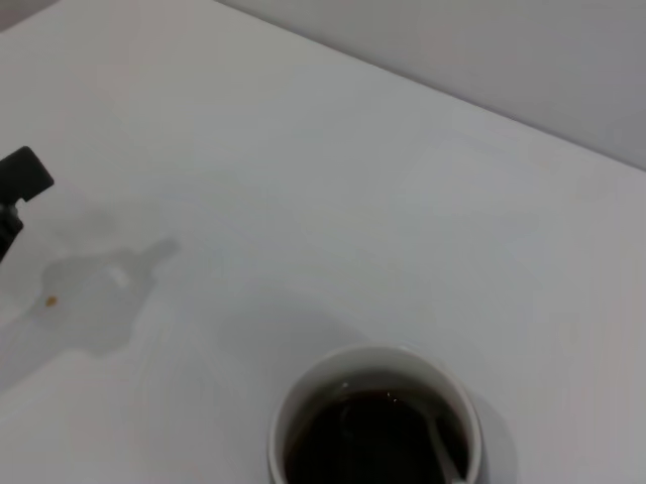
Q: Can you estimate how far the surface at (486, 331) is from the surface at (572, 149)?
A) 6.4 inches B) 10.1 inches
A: A)
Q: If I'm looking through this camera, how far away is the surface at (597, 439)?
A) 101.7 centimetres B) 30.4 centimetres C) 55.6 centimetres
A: B)
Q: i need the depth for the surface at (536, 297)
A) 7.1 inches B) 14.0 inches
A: B)
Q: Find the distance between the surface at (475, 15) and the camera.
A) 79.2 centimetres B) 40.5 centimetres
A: B)
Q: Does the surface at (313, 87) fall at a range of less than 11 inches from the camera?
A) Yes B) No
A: B)
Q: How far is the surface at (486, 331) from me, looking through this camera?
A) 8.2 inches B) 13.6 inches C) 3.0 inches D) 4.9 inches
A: B)
